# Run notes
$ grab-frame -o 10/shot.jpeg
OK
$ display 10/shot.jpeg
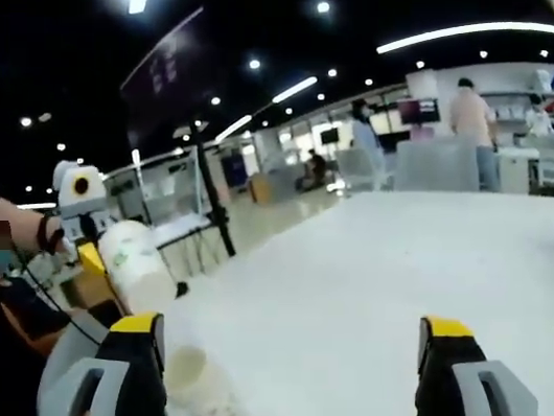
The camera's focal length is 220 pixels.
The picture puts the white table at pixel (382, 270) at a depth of 44 centimetres.
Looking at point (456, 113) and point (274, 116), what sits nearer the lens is point (456, 113).
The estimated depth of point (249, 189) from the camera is 577 centimetres.
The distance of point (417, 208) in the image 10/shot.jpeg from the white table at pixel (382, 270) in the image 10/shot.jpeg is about 45 centimetres.
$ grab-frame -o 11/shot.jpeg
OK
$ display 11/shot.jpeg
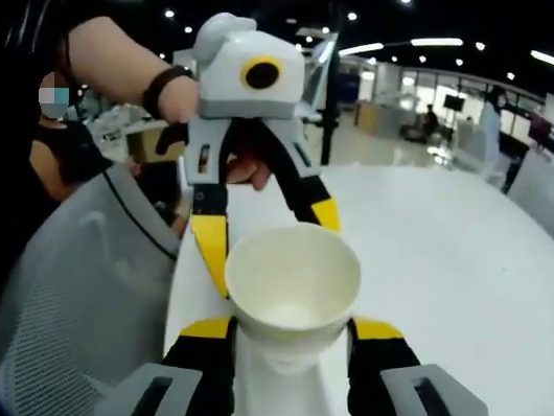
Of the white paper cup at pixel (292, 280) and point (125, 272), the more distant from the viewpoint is point (125, 272).
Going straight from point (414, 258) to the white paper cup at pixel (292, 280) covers 29 centimetres.
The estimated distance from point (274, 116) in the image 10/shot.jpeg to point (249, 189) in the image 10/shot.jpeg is 214 centimetres.
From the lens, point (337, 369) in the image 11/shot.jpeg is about 18 centimetres away.
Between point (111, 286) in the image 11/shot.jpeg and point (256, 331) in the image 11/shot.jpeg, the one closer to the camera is point (256, 331) in the image 11/shot.jpeg.
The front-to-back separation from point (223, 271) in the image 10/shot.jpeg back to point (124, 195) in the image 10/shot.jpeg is 457 centimetres.
